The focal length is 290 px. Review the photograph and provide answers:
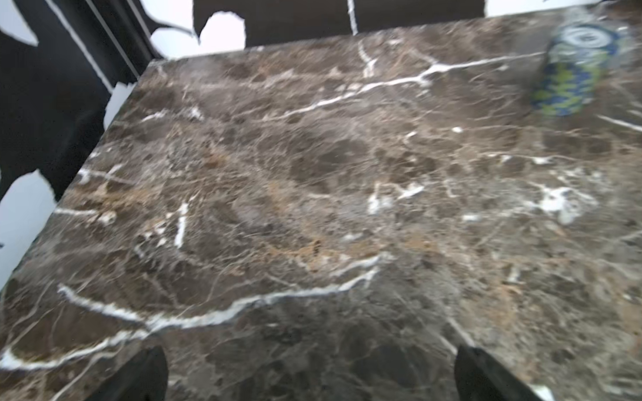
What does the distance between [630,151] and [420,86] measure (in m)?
0.157

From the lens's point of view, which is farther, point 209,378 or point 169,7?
point 169,7

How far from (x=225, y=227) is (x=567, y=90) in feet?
0.889

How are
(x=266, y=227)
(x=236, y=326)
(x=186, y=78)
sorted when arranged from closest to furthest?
(x=236, y=326), (x=266, y=227), (x=186, y=78)

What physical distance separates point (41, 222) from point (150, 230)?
5.65 inches

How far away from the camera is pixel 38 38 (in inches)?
11.07

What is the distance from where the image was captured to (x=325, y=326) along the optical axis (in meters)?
0.169

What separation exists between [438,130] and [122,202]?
274 mm

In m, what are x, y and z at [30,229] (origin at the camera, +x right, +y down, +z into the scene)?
(-0.270, 0.025, 0.264)

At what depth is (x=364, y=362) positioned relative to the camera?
15.6 centimetres

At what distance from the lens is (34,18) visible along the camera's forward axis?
27.8 centimetres

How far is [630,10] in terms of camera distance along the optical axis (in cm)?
30.5

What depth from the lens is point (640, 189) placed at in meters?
0.192

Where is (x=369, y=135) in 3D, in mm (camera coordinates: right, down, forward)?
(42, -53, 253)

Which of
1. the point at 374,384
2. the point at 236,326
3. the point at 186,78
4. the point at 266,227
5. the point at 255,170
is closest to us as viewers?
the point at 374,384

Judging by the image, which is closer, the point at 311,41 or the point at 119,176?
the point at 119,176

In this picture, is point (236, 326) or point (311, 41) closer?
point (236, 326)

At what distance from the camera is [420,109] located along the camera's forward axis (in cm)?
26.3

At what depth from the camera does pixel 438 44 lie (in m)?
0.317

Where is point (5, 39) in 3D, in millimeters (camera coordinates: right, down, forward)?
(-285, -136, 254)

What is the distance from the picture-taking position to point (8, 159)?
0.253 metres

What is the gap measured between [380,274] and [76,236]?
0.240 meters

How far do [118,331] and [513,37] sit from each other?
42.4 cm
